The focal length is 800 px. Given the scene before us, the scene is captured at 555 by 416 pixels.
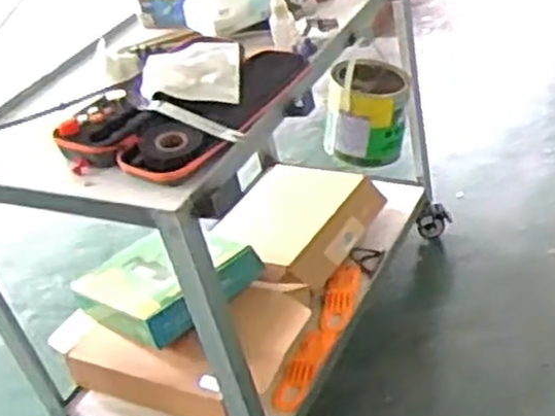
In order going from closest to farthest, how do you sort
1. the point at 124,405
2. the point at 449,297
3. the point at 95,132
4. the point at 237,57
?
the point at 95,132 → the point at 237,57 → the point at 124,405 → the point at 449,297

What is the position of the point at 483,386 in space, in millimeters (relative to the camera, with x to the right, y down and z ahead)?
(465, 407, 1770)

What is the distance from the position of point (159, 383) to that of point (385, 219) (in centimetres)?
64.7

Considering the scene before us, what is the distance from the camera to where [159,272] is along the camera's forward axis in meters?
1.693

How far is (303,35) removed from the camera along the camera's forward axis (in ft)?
4.807

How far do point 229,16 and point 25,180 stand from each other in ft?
1.529

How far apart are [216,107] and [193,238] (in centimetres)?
25.4

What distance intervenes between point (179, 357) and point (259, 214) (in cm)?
50.9

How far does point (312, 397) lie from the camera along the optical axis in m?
1.655

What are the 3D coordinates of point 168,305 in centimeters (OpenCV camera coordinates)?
(-20.1, 18.6, 158.2)

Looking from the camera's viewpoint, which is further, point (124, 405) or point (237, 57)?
point (124, 405)

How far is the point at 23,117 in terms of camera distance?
1455 mm

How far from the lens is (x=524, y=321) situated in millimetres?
1881

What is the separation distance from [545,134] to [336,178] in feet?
2.385

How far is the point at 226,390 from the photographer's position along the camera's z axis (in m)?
1.355

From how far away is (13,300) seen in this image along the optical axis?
2.096 metres

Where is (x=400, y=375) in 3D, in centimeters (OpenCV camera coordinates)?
(27.2, 37.6, 177.9)

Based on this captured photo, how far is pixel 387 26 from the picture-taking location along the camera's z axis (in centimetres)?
175.3

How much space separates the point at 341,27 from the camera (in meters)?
1.517

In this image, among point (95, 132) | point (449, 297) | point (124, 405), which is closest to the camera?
point (95, 132)

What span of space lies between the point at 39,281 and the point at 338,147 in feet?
3.144

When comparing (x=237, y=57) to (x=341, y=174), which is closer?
(x=237, y=57)

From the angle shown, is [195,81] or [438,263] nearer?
[195,81]
